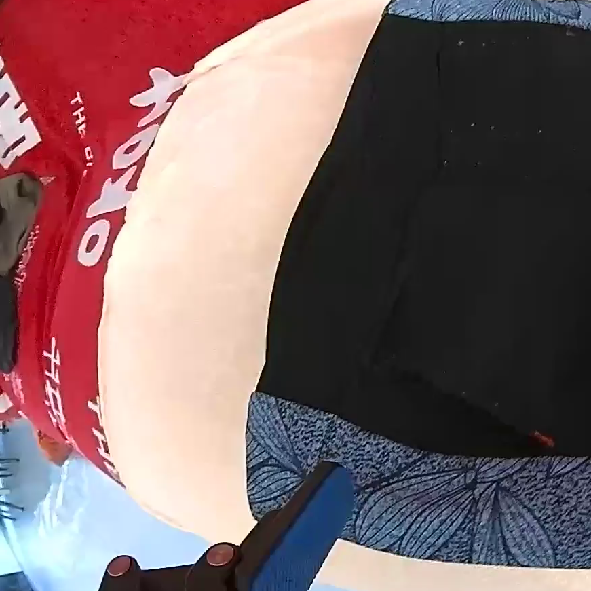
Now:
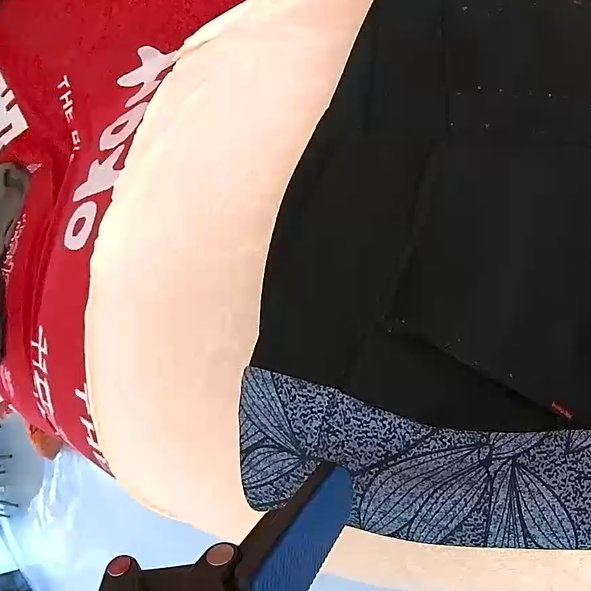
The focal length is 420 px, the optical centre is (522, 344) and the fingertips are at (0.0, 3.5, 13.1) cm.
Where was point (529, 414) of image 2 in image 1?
[512, 442]
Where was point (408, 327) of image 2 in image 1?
[395, 364]
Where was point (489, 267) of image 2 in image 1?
[475, 304]
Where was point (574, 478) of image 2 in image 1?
[553, 502]
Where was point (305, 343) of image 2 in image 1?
[306, 374]
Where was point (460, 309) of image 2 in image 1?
[447, 345]
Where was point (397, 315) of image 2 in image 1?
[389, 350]
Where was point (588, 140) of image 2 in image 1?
[575, 177]
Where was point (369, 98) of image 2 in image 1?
[367, 134]
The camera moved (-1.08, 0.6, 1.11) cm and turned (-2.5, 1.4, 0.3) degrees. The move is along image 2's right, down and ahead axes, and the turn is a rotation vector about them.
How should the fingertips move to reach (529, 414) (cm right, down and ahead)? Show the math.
In image 1: (512, 442)
Lens distortion: small
Without the rotation = (512, 442) rotated by (2.5, -1.4, -0.3) degrees = (502, 423)
Disparity in x = 502 - 529 = -27 px
Pixels from centre = 502 - 522 = -20 px
Depth = (focal length × move right - pixels from centre × move ahead) / disparity = (420 × (-1.08) - (-20) × 1.11) / (-27) = (-453.6 - (-22.2)) / (-27) = -431.4 / (-27) = 16.0 cm
Right of the camera = (x - centre x) × depth / focal length = (529 - 522) × 16.0 / 420 = 0.3 cm
Down from the camera = (y - centre y) × depth / focal length = (414 - 344) × 16.0 / 420 = 2.7 cm
Offset = (right, down, depth) - fingertips = (0.3, 2.7, 16.0) - (0.0, 3.5, 13.1) = (0.3, -0.8, 2.9) cm
Between the fingers? no
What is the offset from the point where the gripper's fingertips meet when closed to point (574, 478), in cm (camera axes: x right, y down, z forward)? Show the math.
In image 1: (553, 502)
Lens distortion: small
Without the rotation = (553, 502) rotated by (2.5, -1.4, -0.3) degrees = (543, 481)
Disparity in x = 543 - 574 = -31 px
Pixels from centre = 543 - 522 = 21 px
Depth = (focal length × move right - pixels from centre × move ahead) / disparity = (420 × (-1.08) - 21 × 1.11) / (-31) = (-453.6 - 23.31) / (-31) = -476.91 / (-31) = 15.4 cm
Right of the camera ≈ 2.0 cm
Down from the camera ≈ 5.1 cm
Offset = (right, down, depth) - fingertips = (2.0, 5.1, 15.4) - (0.0, 3.5, 13.1) = (2.0, 1.6, 2.3) cm
Between the fingers? no
